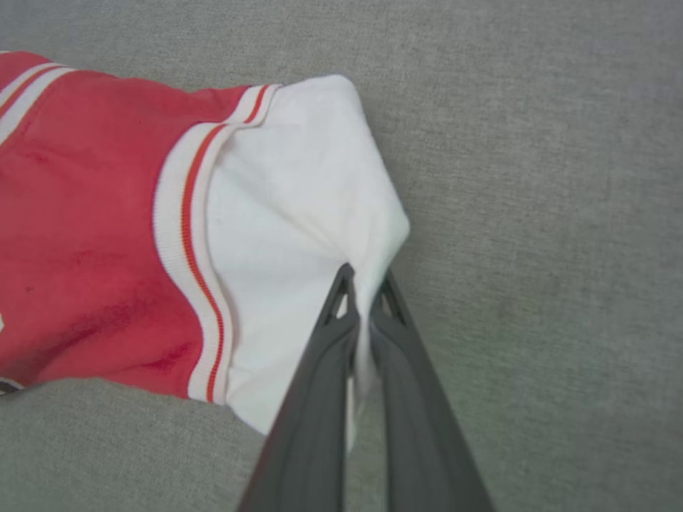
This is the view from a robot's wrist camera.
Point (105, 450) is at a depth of 6.5 inches.
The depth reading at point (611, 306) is 4.8 inches.
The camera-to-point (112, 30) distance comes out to 8.5 inches.
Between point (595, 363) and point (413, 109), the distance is 5.0 inches.
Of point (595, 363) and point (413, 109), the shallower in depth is point (595, 363).
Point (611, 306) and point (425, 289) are 2.7 inches apart.
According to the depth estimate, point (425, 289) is 5.4 inches from the camera.
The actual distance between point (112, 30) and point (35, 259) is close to 6.3 inches.
